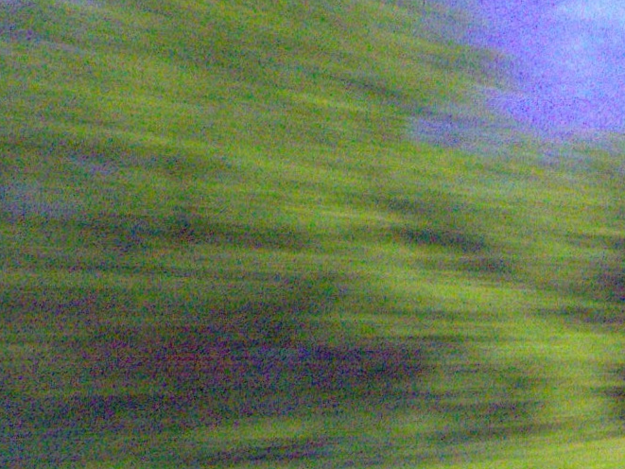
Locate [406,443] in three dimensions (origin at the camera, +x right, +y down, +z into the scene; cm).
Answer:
(55, 119, 551)

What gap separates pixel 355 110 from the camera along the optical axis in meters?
4.90

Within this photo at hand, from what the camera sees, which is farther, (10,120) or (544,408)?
(544,408)

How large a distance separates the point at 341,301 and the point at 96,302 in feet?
5.08

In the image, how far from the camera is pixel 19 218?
5.06 metres

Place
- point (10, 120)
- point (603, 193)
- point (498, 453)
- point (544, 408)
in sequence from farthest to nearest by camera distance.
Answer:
point (603, 193) → point (544, 408) → point (498, 453) → point (10, 120)

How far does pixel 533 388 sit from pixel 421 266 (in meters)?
1.39

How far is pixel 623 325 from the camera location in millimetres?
7322

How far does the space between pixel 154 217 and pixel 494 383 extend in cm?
242

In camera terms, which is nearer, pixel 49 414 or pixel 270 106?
pixel 270 106

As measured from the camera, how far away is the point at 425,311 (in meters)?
4.97

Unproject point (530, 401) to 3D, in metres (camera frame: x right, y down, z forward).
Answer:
(1.30, 0.96, 5.48)

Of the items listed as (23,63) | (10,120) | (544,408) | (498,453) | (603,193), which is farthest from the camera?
(603,193)

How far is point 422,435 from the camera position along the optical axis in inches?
206

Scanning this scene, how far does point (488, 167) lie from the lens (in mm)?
5592

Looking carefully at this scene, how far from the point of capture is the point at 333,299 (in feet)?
16.4

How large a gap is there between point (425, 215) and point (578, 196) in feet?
4.66

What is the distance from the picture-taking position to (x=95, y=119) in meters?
4.66

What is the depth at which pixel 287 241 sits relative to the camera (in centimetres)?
492

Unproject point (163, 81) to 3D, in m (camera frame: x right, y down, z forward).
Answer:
(-0.62, -0.64, 4.50)

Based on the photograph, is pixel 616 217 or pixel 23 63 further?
pixel 616 217

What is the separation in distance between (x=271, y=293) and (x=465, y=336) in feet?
5.07

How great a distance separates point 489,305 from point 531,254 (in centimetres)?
40
